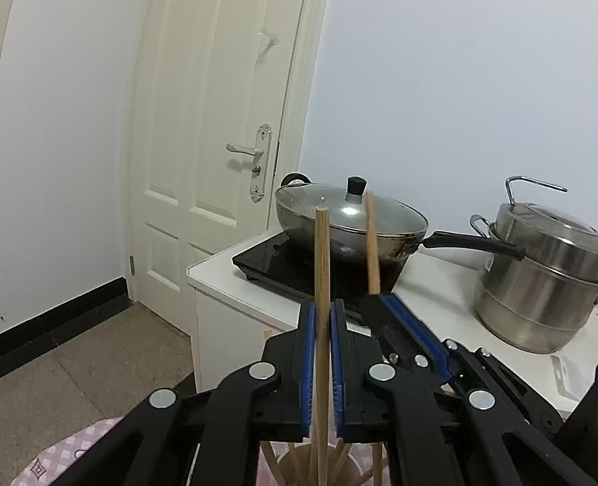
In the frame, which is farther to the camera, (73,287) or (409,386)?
(73,287)

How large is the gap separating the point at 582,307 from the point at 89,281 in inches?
74.54

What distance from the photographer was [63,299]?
1289 millimetres

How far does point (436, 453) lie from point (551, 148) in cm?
86.9

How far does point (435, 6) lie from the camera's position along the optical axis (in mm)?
627

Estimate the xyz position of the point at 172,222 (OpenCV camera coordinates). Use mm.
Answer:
(-543, -85, 1305)

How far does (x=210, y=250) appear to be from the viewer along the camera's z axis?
123.8 cm

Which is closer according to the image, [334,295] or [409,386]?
[409,386]

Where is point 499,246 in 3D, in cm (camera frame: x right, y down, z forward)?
(29.6, 0.8, 41.4)

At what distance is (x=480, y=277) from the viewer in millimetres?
560

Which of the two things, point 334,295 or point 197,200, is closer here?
point 334,295

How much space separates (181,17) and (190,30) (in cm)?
10.1

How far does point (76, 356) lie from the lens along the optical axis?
1158 millimetres

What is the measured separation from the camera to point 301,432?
0.066 m

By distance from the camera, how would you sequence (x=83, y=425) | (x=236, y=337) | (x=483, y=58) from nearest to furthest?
(x=236, y=337)
(x=483, y=58)
(x=83, y=425)

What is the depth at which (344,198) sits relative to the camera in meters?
0.678

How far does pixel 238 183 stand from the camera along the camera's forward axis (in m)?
1.077

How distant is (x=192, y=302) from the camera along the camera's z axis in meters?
0.592

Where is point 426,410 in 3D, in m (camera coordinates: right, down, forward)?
(0.028, 0.038, 0.061)

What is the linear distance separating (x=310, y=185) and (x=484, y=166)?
0.449 meters

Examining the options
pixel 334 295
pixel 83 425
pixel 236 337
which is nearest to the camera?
pixel 334 295

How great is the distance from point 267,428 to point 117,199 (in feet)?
5.514

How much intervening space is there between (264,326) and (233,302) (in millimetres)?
68
